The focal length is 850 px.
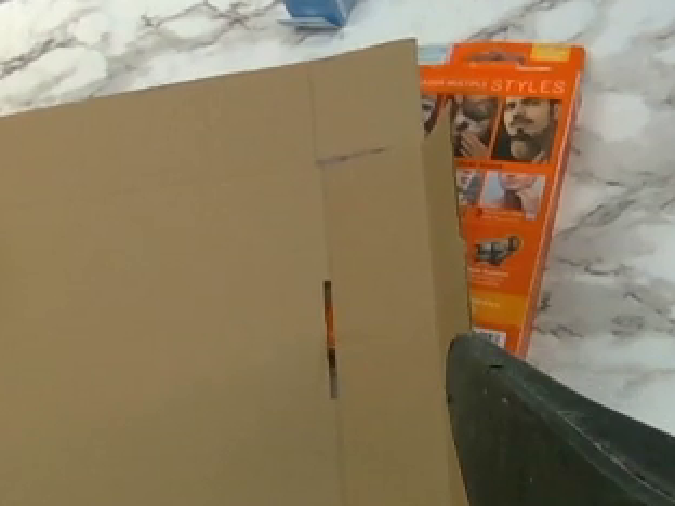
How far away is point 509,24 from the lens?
0.524 m

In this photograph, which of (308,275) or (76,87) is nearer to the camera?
(308,275)

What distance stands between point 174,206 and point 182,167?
0.022 m

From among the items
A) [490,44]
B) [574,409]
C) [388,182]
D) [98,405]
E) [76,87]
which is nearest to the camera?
[574,409]

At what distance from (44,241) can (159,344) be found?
3.73 inches

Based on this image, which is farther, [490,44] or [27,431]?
[490,44]

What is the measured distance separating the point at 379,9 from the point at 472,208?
0.182m

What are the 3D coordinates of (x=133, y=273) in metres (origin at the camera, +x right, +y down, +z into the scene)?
(-0.115, 0.012, 0.466)

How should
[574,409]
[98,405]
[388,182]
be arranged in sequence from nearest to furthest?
[574,409], [388,182], [98,405]

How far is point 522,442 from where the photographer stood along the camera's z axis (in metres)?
0.113

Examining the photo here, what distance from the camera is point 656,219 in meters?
0.444

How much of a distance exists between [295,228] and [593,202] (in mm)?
155

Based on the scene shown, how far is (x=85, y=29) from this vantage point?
2.138 ft

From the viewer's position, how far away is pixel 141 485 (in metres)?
0.457

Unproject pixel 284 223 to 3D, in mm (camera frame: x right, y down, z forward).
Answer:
(-29, -15, 450)

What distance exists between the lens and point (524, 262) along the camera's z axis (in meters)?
0.428

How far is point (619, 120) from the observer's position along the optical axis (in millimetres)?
474

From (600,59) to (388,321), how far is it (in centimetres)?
20.0

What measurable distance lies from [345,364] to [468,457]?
0.292 meters

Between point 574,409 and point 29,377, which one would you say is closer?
point 574,409

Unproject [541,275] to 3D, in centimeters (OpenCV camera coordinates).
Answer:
(10.0, 1.1, 43.7)

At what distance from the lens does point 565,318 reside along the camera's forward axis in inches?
17.15

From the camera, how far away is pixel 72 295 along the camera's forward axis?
1.550 feet
